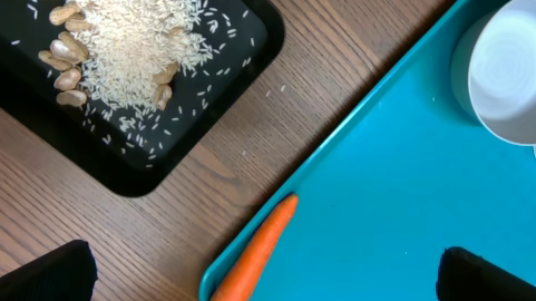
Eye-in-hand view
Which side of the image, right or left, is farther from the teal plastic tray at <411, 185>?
Left.

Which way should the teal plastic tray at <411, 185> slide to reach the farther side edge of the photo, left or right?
Left.

